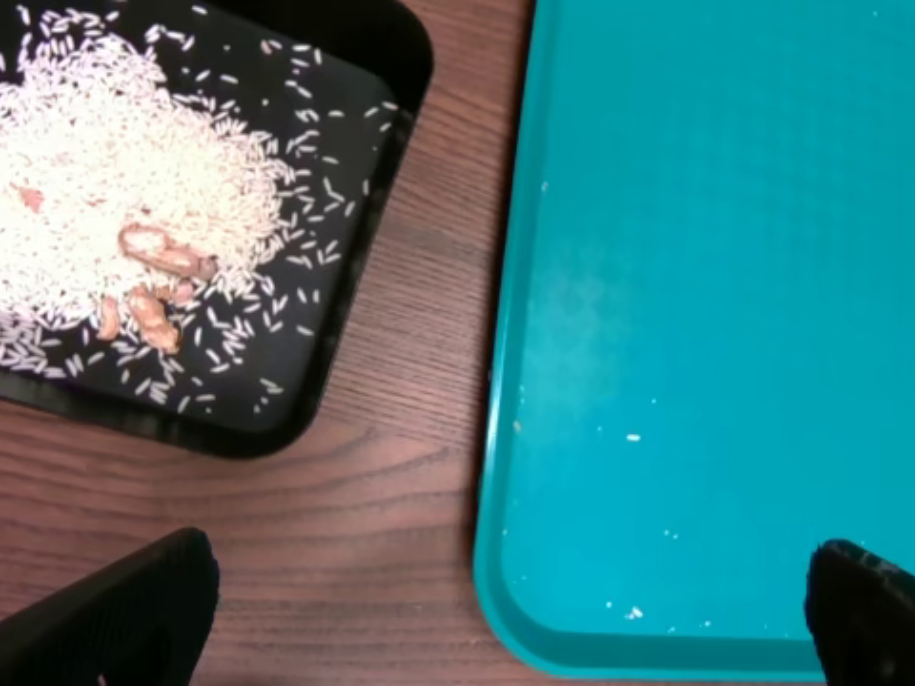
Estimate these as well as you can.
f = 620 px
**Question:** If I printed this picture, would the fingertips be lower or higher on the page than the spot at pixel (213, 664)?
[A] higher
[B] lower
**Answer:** [A] higher

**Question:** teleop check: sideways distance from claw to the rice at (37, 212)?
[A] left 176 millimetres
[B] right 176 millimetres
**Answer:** [A] left 176 millimetres

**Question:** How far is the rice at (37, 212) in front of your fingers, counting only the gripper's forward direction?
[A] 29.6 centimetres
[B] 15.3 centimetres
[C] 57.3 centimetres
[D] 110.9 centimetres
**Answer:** [B] 15.3 centimetres

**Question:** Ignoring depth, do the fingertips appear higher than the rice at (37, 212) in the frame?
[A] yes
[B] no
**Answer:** [B] no

